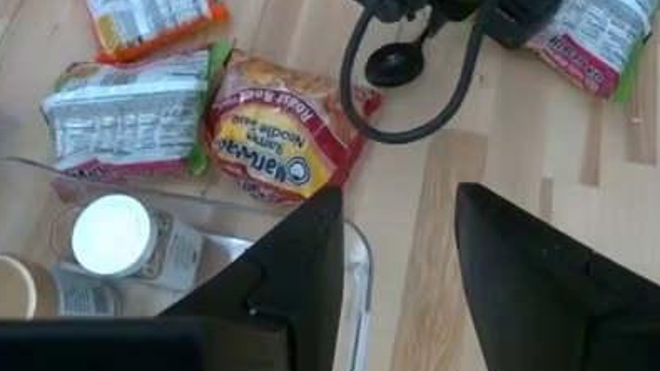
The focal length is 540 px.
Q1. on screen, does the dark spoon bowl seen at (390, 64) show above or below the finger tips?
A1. Above

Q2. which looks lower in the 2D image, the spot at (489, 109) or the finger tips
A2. The finger tips

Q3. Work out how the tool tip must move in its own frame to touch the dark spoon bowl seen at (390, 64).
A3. 1.5 centimeters to the right, 5.6 centimeters down, 32.8 centimeters forward

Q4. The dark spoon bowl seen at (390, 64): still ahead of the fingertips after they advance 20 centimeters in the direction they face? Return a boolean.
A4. True

